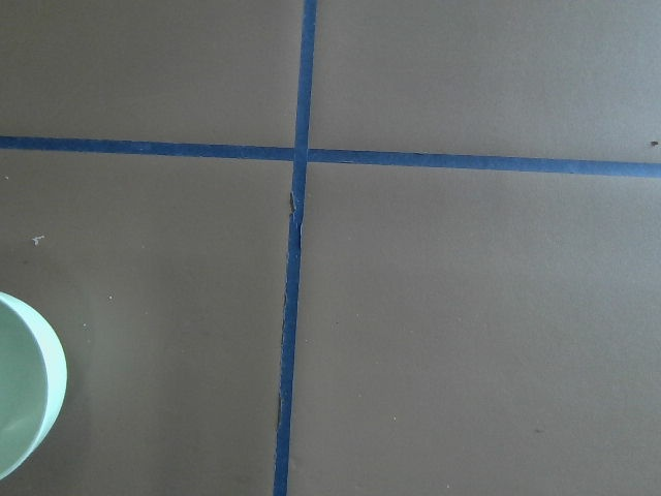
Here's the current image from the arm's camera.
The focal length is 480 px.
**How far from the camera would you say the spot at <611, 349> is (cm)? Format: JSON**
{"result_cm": 34.6}

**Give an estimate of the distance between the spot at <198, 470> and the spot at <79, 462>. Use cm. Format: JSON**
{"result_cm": 9.3}

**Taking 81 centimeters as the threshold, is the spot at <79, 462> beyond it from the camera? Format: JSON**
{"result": false}

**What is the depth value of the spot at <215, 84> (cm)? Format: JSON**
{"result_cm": 36.4}

